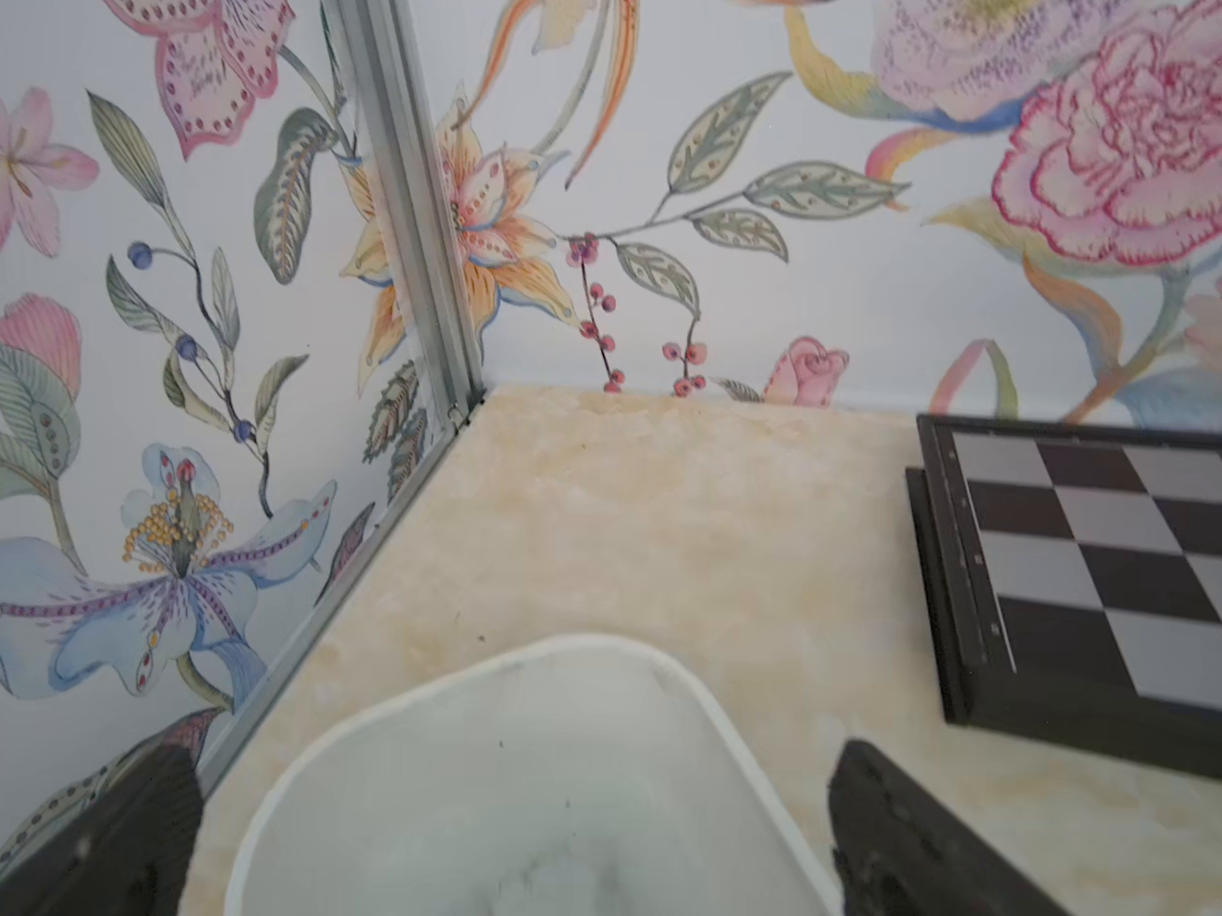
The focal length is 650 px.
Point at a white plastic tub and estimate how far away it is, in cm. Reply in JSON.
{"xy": [535, 839], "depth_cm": 25.1}
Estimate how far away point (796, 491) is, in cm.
37.9
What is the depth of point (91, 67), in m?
0.276
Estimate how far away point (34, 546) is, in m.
0.272
